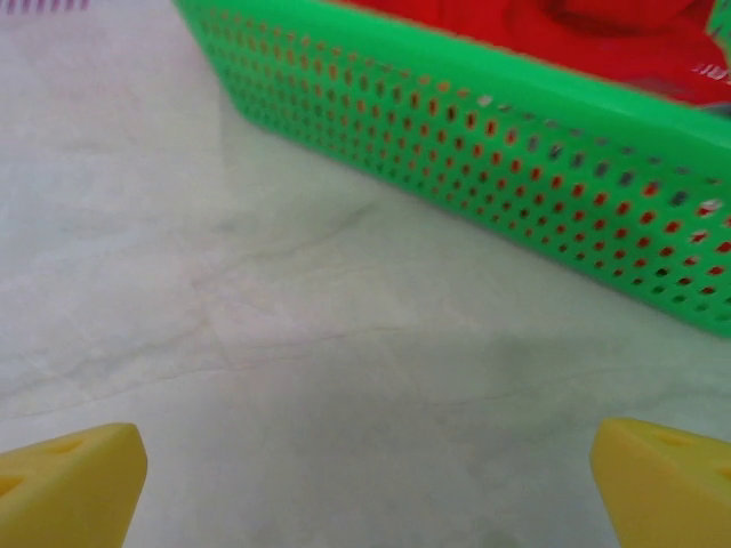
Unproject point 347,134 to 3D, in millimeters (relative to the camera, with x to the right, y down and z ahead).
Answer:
(-6, -63, 200)

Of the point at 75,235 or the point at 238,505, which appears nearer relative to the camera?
the point at 238,505

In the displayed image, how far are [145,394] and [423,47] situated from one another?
0.513 feet

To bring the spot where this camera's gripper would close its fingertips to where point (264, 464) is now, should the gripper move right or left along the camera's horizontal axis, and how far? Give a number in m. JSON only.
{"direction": "left", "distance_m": 0.035}

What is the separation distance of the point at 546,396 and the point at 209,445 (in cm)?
12.3

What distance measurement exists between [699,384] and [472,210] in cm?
10.7

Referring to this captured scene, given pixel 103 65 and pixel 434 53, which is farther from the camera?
pixel 103 65

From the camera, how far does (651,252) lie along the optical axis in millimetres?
153

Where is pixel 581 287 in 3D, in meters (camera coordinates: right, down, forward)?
(0.094, 0.005, 0.190)

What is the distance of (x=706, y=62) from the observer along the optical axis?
0.764 ft

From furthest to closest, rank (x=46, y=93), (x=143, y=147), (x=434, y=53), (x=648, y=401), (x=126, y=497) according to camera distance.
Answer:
(x=46, y=93) → (x=143, y=147) → (x=648, y=401) → (x=434, y=53) → (x=126, y=497)

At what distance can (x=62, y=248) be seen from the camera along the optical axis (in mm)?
216

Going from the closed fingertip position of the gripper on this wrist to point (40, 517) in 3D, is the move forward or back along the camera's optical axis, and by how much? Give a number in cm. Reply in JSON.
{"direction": "back", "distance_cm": 2.7}

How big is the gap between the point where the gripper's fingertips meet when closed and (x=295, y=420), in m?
0.076

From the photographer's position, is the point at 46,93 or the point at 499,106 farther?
the point at 46,93

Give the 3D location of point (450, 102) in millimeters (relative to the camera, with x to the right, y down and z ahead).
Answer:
(30, -57, 147)

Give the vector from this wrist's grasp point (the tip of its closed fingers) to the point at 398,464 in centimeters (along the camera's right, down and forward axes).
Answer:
(1.1, 2.9, 6.0)

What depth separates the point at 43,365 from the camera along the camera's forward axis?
0.589ft

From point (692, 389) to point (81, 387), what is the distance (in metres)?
0.231

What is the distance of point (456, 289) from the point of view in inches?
7.57

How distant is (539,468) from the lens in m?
0.150

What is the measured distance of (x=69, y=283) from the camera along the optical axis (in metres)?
0.203

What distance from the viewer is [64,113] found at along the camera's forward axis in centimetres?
28.2

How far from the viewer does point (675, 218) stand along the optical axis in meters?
0.136

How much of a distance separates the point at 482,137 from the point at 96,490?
14.4 centimetres

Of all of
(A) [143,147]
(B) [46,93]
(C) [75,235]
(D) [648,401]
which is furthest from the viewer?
(B) [46,93]

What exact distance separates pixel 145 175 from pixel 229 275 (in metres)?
0.090
